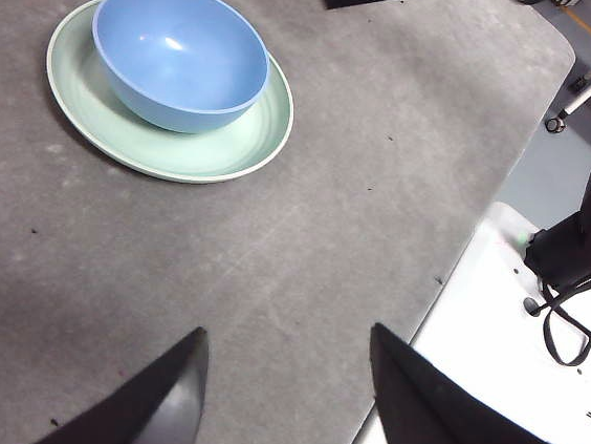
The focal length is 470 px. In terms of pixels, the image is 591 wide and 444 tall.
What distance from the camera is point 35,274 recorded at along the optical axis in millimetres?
301

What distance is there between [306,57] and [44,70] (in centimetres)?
26.0

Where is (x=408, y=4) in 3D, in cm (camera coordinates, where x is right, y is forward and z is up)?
(15.4, 65.8, 29.7)

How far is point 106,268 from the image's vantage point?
0.32 metres

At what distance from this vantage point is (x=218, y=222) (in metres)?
0.38

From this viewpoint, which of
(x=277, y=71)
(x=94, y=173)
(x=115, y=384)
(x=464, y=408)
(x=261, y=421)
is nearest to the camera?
(x=464, y=408)

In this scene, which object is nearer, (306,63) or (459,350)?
(459,350)

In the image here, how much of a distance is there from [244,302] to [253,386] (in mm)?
60

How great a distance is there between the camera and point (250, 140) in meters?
0.42

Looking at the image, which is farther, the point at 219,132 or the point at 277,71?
the point at 277,71

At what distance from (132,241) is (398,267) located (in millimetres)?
227

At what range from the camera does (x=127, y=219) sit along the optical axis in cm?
34.5

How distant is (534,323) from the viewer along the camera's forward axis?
455 mm

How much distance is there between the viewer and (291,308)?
1.194 ft

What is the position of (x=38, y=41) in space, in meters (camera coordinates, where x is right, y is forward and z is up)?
(-0.210, 0.389, 0.147)

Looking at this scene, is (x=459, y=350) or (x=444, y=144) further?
(x=444, y=144)

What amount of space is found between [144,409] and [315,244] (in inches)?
12.74

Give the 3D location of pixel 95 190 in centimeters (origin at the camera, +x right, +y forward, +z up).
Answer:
(-14.5, 34.6, 2.3)

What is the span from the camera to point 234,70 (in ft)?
1.40

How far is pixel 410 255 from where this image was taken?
0.44 m

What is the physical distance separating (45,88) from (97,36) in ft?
0.22

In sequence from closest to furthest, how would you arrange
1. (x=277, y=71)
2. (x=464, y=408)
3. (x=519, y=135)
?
(x=464, y=408)
(x=277, y=71)
(x=519, y=135)

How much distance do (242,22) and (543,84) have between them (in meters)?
0.50
